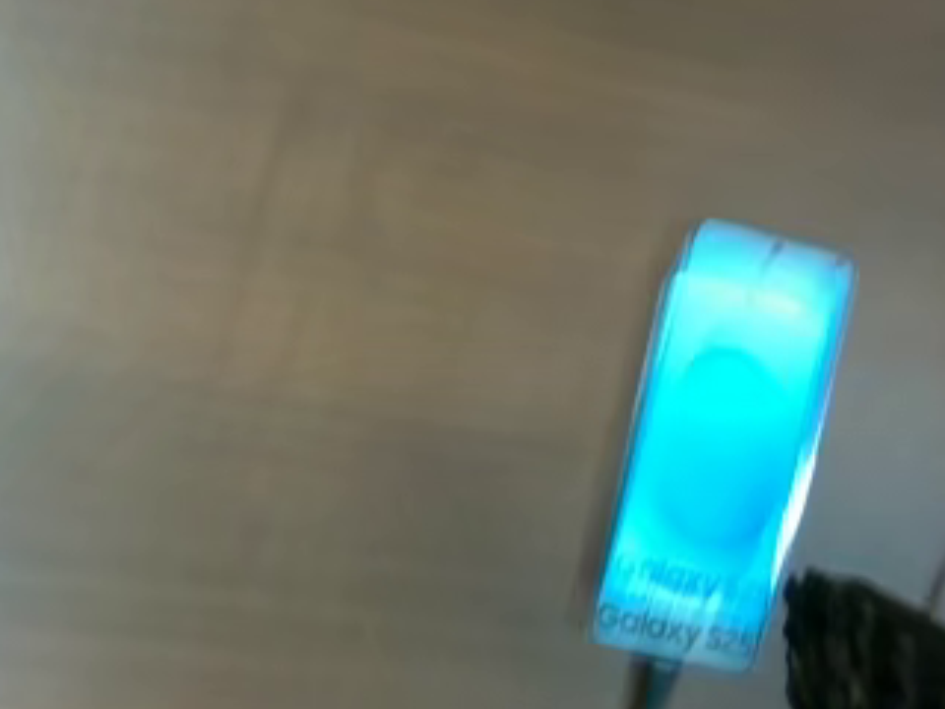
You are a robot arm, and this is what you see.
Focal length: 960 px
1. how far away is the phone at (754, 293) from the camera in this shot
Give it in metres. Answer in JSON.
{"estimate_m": 0.358}
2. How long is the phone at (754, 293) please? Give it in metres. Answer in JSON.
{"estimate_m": 0.165}
